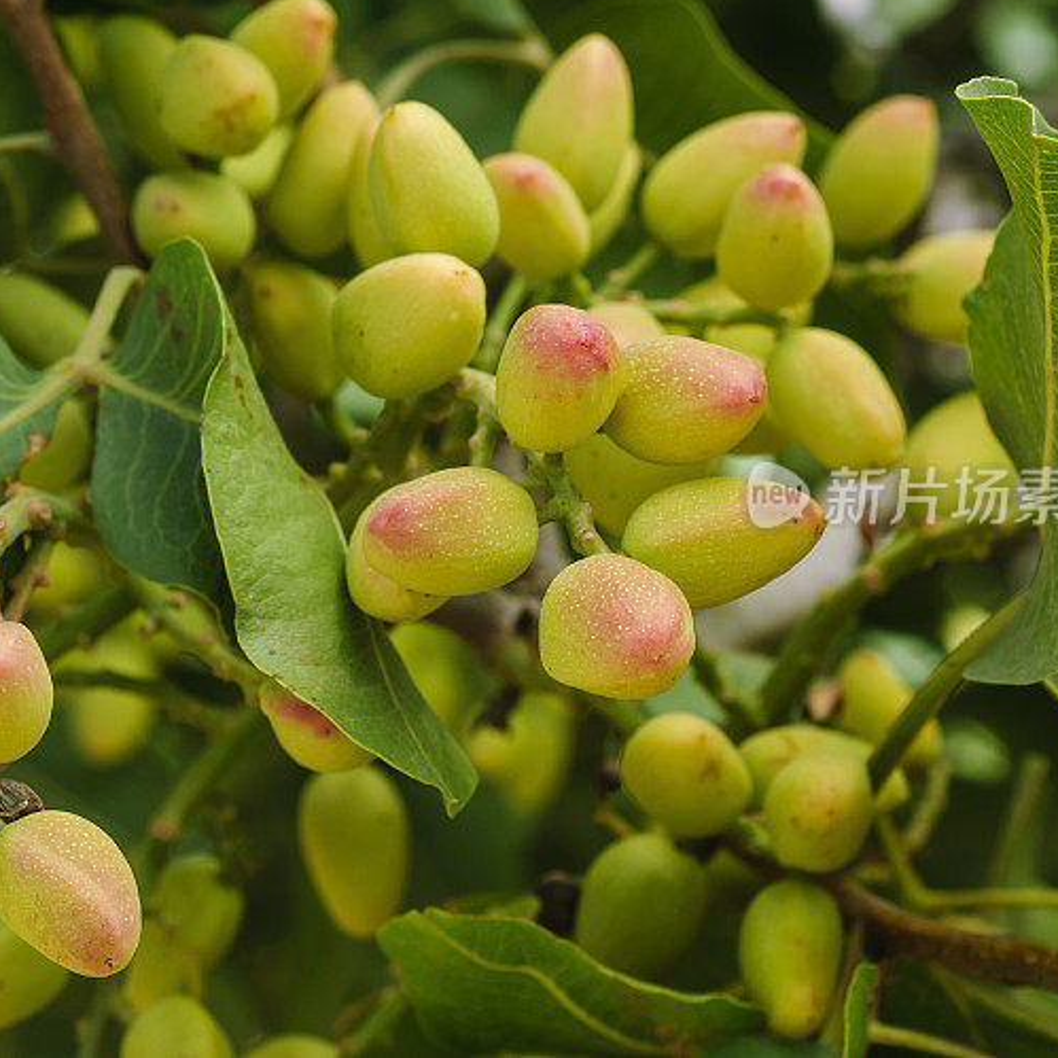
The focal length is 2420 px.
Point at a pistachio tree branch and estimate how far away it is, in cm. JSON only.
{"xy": [857, 596], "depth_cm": 28.0}
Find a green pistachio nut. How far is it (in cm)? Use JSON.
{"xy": [724, 535], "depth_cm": 23.1}
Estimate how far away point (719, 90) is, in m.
0.328
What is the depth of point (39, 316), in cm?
29.3
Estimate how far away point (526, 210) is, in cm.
26.9
